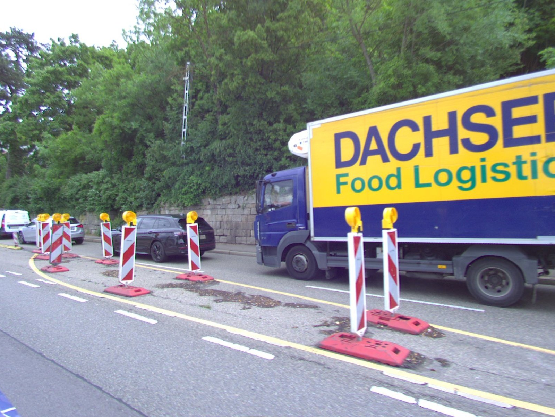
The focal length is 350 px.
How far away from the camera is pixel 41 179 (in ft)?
91.6

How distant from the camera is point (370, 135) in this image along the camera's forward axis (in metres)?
6.69

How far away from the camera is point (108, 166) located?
21.9 m

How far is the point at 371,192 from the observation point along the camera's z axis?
6689mm

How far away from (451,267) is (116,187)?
19.0 metres

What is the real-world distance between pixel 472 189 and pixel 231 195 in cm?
1034

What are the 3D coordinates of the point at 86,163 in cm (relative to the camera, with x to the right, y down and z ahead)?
(-1399, -320, 2446)

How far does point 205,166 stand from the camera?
51.7 ft

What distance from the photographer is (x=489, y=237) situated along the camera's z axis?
18.7 ft

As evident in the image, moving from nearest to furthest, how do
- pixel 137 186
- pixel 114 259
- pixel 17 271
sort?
pixel 17 271 → pixel 114 259 → pixel 137 186

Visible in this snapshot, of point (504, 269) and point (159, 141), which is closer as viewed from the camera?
point (504, 269)

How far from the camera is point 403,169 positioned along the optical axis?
20.9 ft

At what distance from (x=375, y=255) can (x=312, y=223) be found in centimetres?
147

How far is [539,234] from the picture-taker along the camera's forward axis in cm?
531

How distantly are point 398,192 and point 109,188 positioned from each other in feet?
59.9

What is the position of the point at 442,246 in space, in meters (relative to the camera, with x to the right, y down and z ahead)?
(2.97, 0.66, 6.49)

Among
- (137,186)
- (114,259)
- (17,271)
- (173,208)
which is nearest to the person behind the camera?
(17,271)

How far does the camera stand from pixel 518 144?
5436 mm

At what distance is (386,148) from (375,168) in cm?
39

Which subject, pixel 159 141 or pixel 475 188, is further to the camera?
pixel 159 141

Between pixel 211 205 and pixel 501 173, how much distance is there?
38.4 feet

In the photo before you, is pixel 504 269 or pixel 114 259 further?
pixel 114 259

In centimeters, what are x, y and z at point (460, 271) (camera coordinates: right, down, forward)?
(303, 103, 600)
